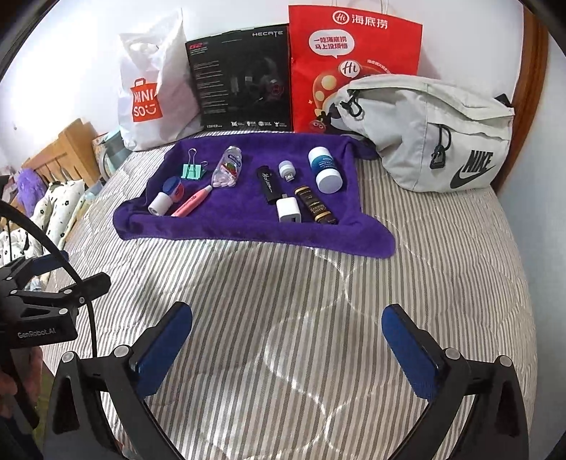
Question: Less than 40 cm from the camera: is that where the purple towel located at (247, 229) is?
Answer: Yes.

Question: How far back from the lens is the surface at (204, 157)? Report lengths in centimetres.
Answer: 39.6

Question: Determine whether the surface at (247, 292) is positioned at a distance of less than 60 cm from the camera.
Answer: Yes.

Question: Quick one: depth of the surface at (377, 304)? Report lengths in centimetres.
Answer: 21.7

Question: I'd like the distance from the camera to the surface at (120, 171). Report lengths in centimetres.
Answer: 43.6

Question: Ranking the surface at (435, 270) and the surface at (223, 97) by distance from the camera, which comes out farther?
Answer: surface at (223, 97)

Question: If I'm looking through this camera, how far away is the surface at (364, 320)? Report lengths in centimetres.
Answer: 20.9

Question: What's the 3D distance the purple towel located at (247, 229) to the surface at (247, 292)? Report lengths in centimetres.
Answer: 7.2

